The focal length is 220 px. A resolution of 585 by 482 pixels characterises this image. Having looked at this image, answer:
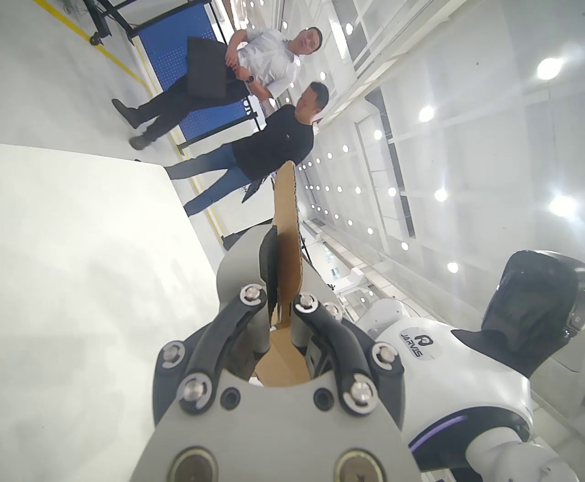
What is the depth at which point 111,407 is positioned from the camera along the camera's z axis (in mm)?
282

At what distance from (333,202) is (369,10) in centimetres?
438.6

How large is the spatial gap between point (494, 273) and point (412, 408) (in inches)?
160.24

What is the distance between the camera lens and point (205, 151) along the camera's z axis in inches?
121.55

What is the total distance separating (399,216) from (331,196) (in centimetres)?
245.2

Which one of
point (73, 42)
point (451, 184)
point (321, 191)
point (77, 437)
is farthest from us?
point (321, 191)

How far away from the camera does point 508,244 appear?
279.2 centimetres

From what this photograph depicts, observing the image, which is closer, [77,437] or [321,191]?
[77,437]

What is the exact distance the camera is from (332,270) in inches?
245.57

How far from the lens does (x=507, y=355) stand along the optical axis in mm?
421

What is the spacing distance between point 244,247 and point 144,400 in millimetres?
399

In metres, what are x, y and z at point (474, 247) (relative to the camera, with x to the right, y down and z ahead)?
(3.078, 0.040, 3.314)

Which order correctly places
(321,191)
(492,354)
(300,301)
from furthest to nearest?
(321,191), (492,354), (300,301)

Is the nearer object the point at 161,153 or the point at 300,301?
the point at 300,301

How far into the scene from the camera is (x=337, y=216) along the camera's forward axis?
677.0cm

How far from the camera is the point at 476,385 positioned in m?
0.362

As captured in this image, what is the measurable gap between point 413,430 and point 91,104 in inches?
92.20

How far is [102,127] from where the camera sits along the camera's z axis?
1504 millimetres

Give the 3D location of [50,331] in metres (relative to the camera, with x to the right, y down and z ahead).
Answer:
(-0.277, 0.105, 0.242)

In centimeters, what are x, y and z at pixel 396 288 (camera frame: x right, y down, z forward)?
(288.4, 107.3, 530.7)

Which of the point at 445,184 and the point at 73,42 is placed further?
the point at 445,184

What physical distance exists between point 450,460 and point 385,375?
0.529 m

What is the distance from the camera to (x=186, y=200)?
102.34 inches
